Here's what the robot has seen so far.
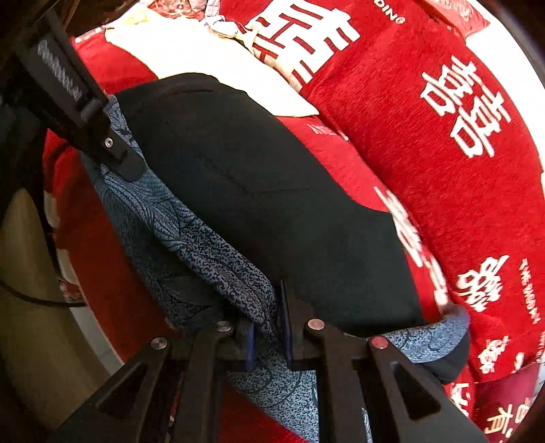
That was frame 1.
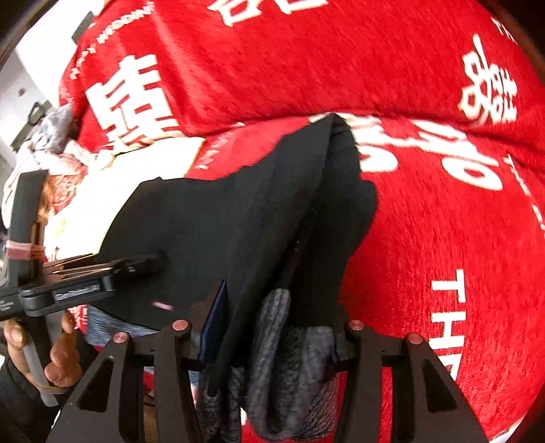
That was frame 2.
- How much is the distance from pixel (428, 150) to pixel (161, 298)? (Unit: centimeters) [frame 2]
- ~37.7 centimetres.
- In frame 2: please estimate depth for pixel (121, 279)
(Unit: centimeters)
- ~13.3 centimetres.
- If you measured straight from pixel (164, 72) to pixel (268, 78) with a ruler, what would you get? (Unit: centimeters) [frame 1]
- ~23.3 centimetres.
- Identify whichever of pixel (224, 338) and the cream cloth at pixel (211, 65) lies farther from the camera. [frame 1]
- The cream cloth at pixel (211, 65).
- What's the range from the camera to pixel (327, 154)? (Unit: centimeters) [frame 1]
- ~27.9 centimetres.
